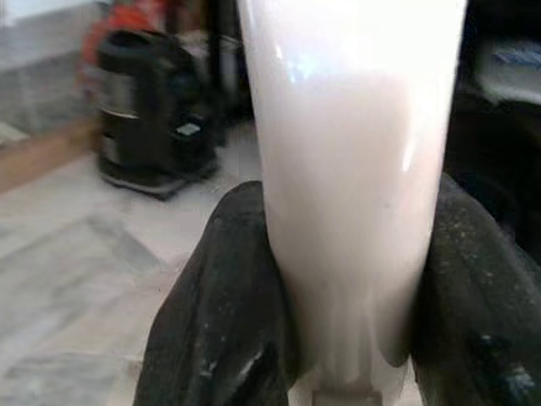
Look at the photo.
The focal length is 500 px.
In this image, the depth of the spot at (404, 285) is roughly 6.4 cm.
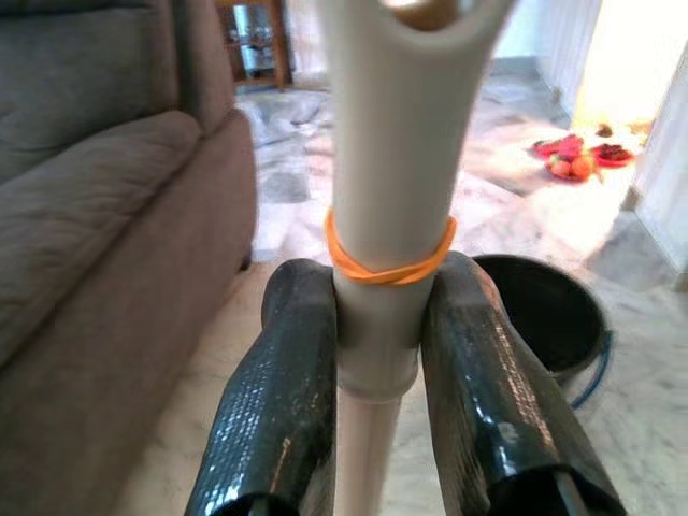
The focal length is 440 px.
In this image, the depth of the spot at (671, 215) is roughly 118.8 cm.
